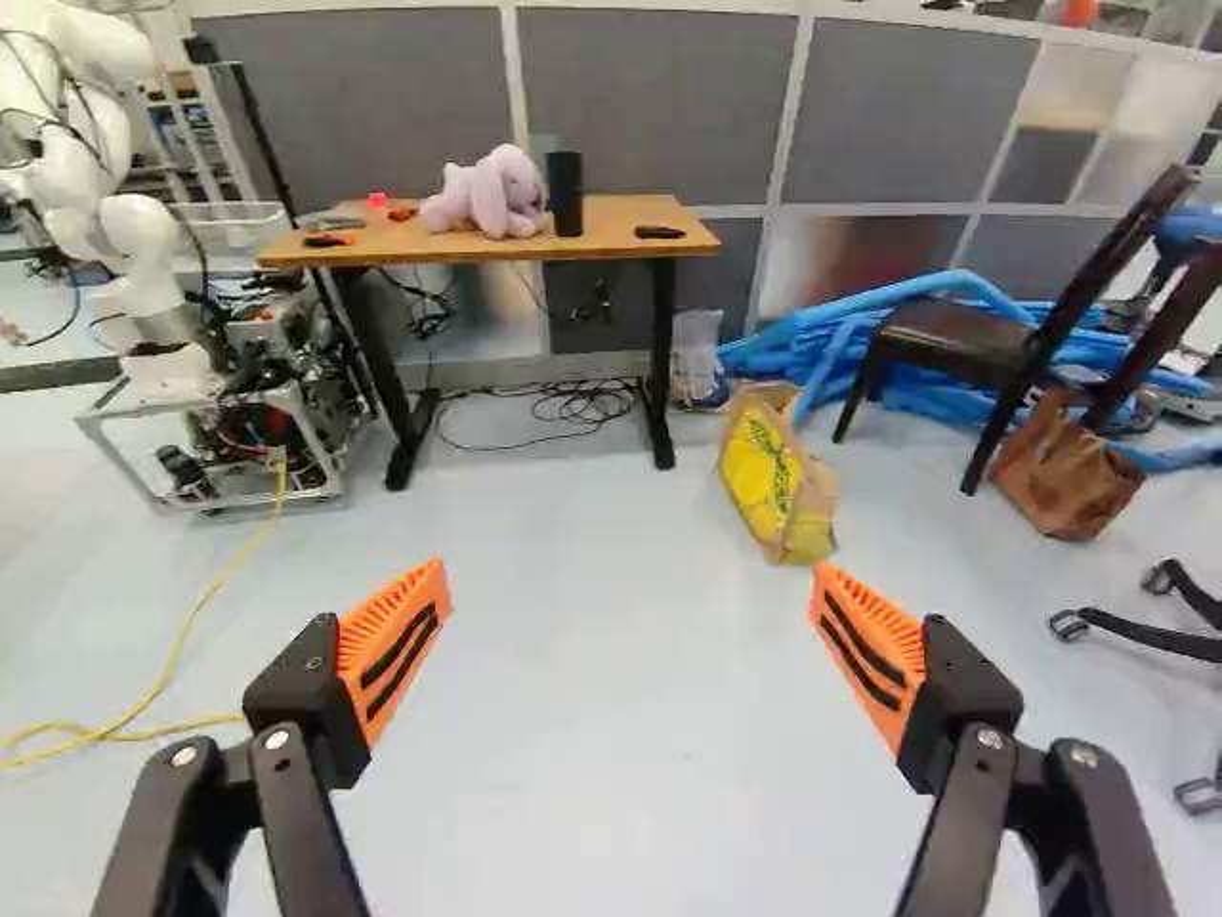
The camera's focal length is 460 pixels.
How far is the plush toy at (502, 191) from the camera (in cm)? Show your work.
Real span ~ 24.9 cm
Edge pixels: (440, 191), (543, 191)
Span in pixels = 543 - 440 = 103 px
Depth = focal length * real span / span in pixels = 460 * 24.9 / 103 = 111.2 cm
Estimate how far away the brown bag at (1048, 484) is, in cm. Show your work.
Real span ~ 28.7 cm
Edge pixels: (1022, 510), (1098, 438)
Span in pixels = sqrt((1098 - 1022)**2 + (510 - 438)**2) = 105 px
Depth = focal length * real span / span in pixels = 460 * 28.7 / 105 = 125.7 cm
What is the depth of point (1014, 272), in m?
1.957
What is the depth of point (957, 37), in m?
1.364
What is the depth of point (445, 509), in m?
1.414
